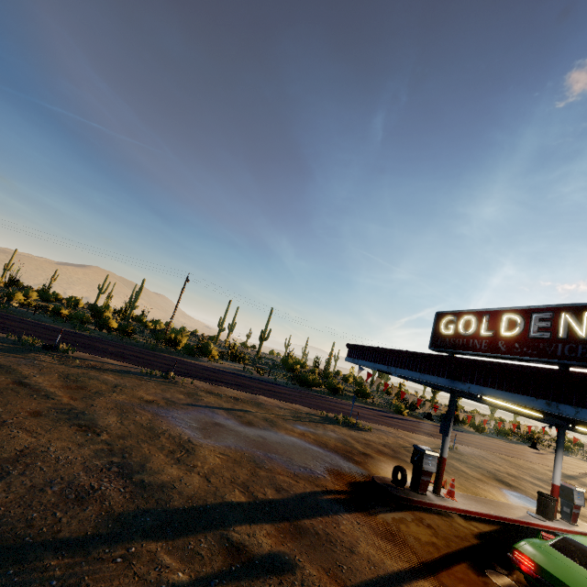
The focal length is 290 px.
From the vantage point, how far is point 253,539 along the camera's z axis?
5.75m

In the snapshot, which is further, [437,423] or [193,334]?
[193,334]

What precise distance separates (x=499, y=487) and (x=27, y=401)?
21.5 metres

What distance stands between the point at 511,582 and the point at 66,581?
9.35 metres

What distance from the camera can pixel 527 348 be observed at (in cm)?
810

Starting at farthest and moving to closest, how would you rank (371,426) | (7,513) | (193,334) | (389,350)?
1. (193,334)
2. (371,426)
3. (389,350)
4. (7,513)

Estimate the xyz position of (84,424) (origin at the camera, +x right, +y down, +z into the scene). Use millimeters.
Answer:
(-6198, 3883, 8719)

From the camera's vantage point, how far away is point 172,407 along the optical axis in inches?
496

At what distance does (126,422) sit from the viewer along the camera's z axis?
9703mm

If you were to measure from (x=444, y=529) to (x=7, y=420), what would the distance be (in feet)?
41.4

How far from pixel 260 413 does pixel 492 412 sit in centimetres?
5711

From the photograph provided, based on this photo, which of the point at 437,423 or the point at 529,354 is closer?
the point at 529,354

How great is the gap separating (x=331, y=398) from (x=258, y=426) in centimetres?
1789

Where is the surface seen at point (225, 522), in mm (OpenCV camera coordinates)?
(-1409, 4718, 6051)

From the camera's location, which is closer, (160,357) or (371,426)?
(371,426)

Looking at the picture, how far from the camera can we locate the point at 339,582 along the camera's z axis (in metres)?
5.35

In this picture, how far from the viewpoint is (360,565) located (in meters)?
6.00

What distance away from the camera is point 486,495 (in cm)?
1363

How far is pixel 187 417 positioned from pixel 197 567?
761 cm

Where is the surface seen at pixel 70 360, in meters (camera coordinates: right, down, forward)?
(-11.48, 3.47, 15.09)

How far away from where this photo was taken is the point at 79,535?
15.6ft

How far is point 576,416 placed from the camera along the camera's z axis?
5.02 metres

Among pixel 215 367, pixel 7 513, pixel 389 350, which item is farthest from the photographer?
pixel 215 367
